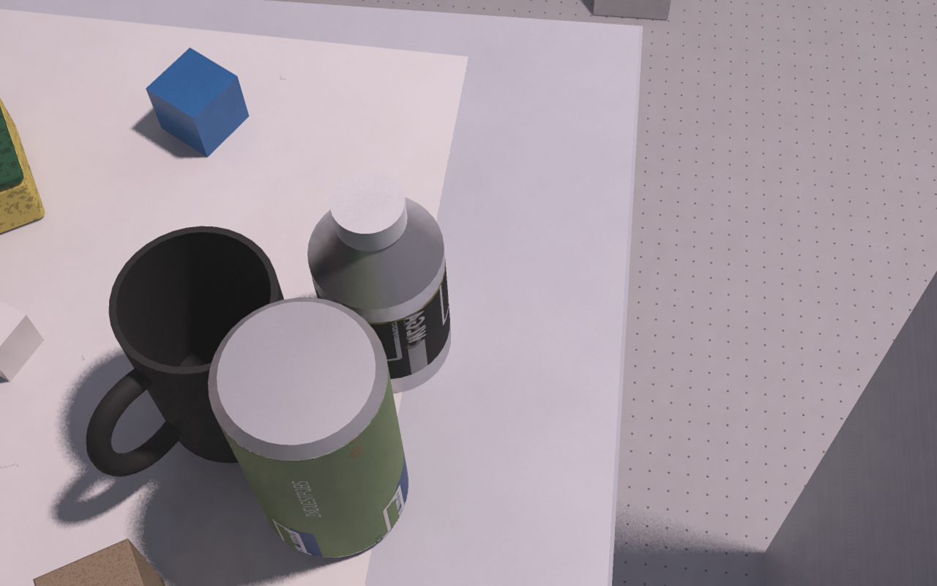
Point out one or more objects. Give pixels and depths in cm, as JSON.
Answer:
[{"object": "bottle", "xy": [386, 272], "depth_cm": 49.3}, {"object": "mug", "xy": [178, 328], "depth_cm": 55.7}]

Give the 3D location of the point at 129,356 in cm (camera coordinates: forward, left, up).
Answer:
(48.2, 13.5, -2.5)

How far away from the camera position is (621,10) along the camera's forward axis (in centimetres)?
187.3

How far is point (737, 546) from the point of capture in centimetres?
146.9

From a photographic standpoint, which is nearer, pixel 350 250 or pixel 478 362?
pixel 350 250

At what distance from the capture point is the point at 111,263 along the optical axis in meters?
0.610

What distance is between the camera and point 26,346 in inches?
22.77

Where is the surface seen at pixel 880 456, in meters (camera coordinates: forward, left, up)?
(0.990, -0.336, -0.134)

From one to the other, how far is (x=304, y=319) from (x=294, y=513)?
0.083m

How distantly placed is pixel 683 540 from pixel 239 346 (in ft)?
3.672

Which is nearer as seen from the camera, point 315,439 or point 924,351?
point 315,439

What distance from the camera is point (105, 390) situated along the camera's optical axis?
0.575 meters

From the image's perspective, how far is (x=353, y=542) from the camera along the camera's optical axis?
1.692ft

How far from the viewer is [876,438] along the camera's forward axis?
1006 mm

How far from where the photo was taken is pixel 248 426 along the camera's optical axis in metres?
0.431

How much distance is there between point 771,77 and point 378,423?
1.509 metres

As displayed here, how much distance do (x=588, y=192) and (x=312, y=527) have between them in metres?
0.233

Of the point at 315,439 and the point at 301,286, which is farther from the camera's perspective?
the point at 301,286
